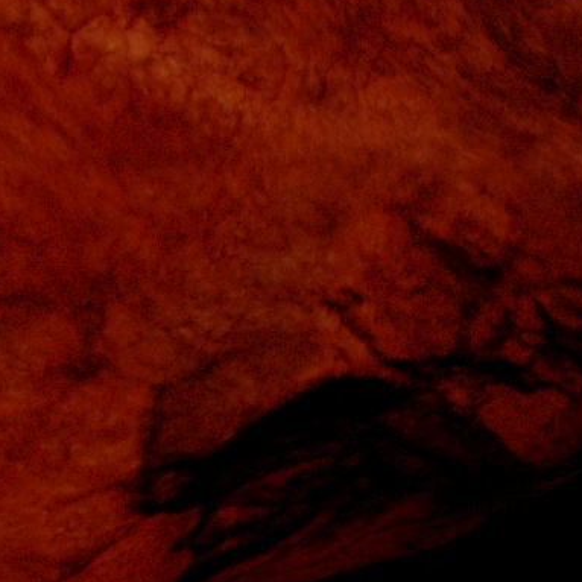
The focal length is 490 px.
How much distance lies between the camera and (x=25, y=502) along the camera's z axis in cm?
208

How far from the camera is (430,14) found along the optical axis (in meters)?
2.37

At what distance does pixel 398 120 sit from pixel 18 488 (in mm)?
2205

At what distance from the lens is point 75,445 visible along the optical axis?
6.81ft

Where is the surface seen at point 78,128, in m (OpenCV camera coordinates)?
(-0.60, -0.46, 1.58)

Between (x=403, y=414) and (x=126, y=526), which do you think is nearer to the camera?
(x=126, y=526)

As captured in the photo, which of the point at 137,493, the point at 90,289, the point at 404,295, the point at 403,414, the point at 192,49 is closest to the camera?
the point at 192,49

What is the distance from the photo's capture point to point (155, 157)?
174cm

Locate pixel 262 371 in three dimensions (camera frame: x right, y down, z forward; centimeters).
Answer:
(-13, 41, 240)

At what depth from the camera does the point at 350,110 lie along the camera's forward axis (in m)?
2.09

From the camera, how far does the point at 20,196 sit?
1580mm

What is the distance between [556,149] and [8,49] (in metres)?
2.55

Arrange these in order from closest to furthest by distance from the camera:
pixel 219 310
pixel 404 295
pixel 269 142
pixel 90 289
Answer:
1. pixel 90 289
2. pixel 269 142
3. pixel 219 310
4. pixel 404 295

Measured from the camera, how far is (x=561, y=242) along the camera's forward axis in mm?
2839

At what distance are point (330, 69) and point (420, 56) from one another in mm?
543

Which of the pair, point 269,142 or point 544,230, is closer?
point 269,142

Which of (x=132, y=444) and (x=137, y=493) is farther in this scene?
(x=137, y=493)

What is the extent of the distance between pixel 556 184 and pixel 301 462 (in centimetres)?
219

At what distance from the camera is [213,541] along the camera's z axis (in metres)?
2.85

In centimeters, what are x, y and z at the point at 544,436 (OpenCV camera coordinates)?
(196, 113, 341)

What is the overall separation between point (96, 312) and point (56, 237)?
308mm

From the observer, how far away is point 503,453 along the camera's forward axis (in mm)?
3401

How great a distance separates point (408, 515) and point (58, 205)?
3146mm
